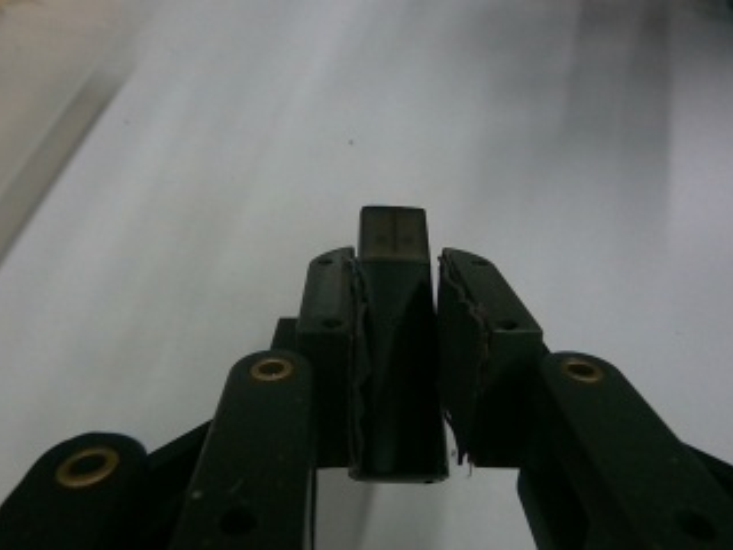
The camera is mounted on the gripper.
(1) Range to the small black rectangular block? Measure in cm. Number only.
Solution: 9.7
